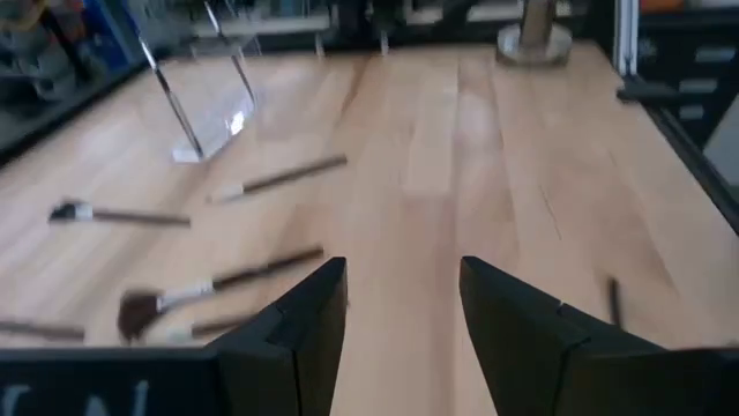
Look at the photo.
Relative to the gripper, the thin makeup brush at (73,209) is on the left.
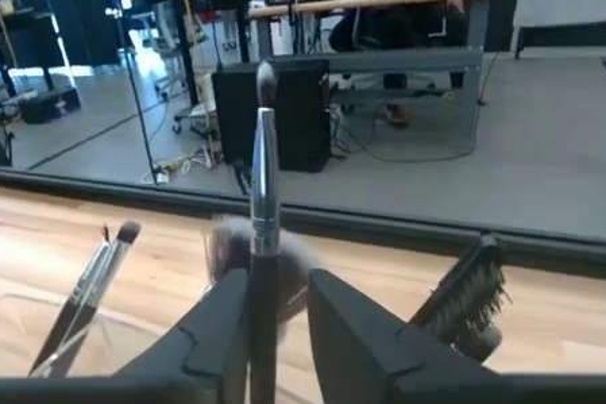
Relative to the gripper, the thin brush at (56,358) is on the left.
